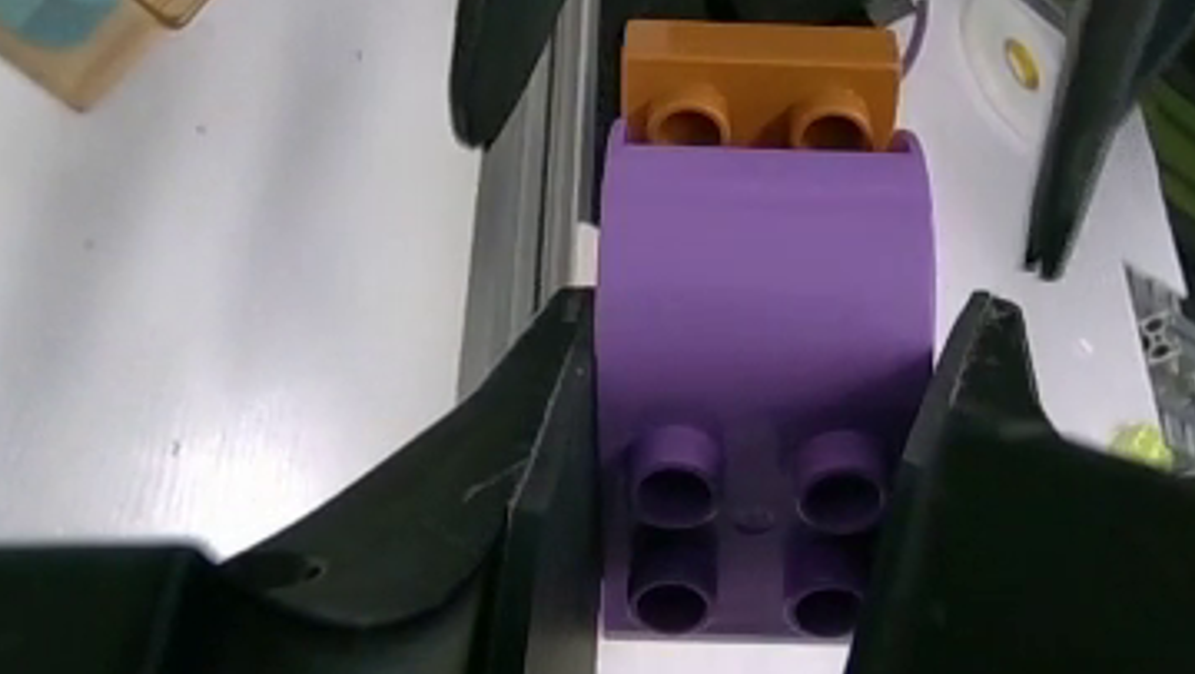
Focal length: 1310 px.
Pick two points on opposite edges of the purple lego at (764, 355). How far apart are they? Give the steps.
Real span ≈ 5.0 cm
Opposite edges: (755, 634), (772, 150)
Span in pixels = √((772 − 755)² + (634 − 150)²) = 484 px
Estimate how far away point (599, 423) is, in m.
0.12
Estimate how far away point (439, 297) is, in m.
0.49
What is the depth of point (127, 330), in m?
0.39
